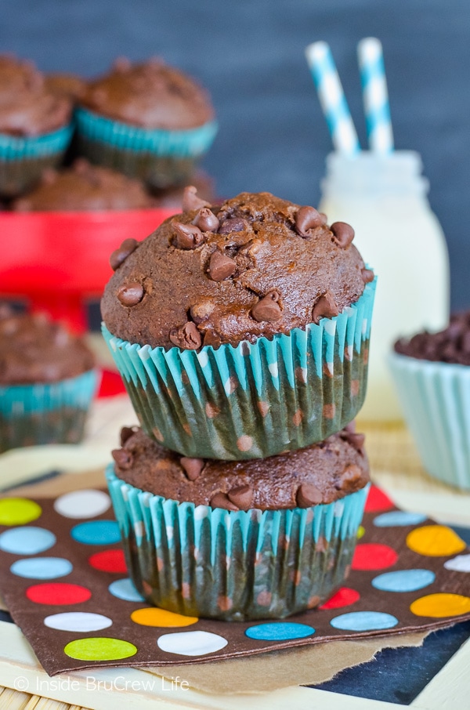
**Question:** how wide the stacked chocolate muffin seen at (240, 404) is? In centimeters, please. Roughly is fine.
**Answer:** about 6 cm

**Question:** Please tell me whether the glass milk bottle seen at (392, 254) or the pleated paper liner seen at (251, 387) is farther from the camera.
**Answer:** the glass milk bottle

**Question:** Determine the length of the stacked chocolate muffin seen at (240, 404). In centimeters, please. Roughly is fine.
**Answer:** about 11 cm

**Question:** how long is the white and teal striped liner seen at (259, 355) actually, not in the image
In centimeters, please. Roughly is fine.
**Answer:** about 6 cm

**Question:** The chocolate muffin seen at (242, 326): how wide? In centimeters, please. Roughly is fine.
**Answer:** about 7 cm

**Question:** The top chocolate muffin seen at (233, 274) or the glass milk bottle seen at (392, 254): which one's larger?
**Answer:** the glass milk bottle

